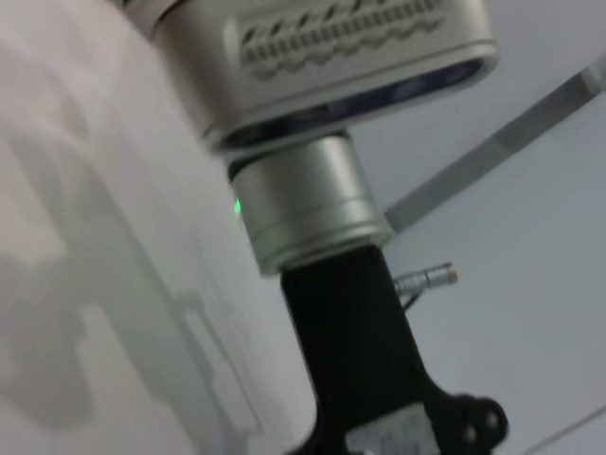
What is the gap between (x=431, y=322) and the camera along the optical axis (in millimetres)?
850

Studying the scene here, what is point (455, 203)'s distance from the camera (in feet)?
2.854

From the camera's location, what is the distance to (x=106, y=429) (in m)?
0.206

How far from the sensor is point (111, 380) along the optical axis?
0.223 m

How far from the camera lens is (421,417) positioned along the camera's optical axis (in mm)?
184

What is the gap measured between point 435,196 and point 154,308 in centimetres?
65.3

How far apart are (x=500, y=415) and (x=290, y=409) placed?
197 millimetres

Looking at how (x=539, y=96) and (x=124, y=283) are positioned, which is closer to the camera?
(x=124, y=283)

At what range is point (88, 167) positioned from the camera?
30.7 centimetres

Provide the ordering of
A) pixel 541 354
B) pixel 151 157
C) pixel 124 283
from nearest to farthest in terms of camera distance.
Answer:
1. pixel 124 283
2. pixel 151 157
3. pixel 541 354

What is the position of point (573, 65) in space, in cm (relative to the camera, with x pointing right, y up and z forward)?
(37.9, 23.4, 83.3)

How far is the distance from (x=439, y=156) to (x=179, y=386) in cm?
68.2

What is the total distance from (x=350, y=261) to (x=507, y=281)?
0.691 meters

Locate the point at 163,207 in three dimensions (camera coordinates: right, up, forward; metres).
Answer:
(-0.093, 0.014, 0.366)

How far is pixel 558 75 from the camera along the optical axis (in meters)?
0.836

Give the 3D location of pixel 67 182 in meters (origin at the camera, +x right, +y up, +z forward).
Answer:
(-0.117, 0.022, 0.279)

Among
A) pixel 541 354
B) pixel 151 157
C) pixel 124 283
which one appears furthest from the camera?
pixel 541 354

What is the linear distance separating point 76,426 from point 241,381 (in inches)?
5.39

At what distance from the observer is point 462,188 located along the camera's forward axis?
86.5 cm

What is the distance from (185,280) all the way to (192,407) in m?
0.089

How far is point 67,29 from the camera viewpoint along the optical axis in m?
0.388

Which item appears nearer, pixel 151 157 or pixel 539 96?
pixel 151 157

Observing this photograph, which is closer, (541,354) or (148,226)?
(148,226)
